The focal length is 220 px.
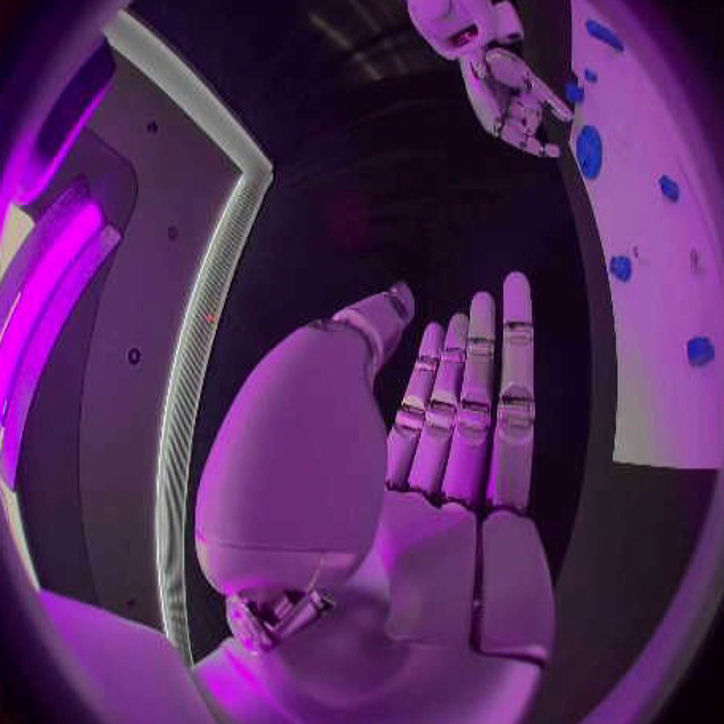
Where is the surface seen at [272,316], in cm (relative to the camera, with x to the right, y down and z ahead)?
(-38.8, -15.8, 88.3)

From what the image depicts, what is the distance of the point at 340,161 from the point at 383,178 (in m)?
0.36

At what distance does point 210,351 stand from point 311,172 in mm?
1020

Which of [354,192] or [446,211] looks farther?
[354,192]

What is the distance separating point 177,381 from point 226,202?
96.6cm

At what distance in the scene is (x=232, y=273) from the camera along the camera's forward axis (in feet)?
3.71

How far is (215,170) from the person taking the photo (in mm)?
999

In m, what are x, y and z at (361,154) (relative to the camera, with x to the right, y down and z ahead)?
(-0.005, -0.870, 0.936)

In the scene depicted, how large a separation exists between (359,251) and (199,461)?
44.74 inches

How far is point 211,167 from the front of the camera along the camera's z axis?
3.187 feet

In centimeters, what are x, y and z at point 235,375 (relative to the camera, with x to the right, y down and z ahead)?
(-58.3, 4.9, 89.9)

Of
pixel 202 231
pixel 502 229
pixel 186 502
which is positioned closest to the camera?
pixel 502 229

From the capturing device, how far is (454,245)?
619mm

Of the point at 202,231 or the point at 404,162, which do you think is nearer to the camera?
the point at 404,162

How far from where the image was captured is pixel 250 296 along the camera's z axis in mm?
1000

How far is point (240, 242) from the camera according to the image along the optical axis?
1.16m

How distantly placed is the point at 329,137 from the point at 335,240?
0.86 meters

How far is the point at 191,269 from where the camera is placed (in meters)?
0.96

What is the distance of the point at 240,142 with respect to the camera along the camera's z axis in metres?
1.04

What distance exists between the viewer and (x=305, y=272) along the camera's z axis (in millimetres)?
863

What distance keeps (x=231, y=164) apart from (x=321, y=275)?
3.779 ft

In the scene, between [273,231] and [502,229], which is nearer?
[502,229]

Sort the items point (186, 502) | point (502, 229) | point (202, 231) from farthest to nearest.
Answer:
point (202, 231) > point (186, 502) > point (502, 229)
